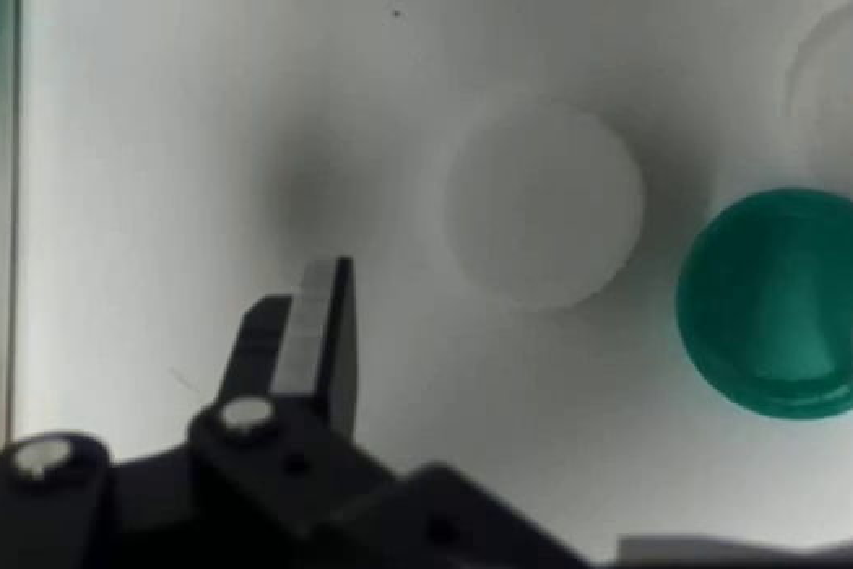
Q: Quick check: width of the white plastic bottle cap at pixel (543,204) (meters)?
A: 0.037 meters
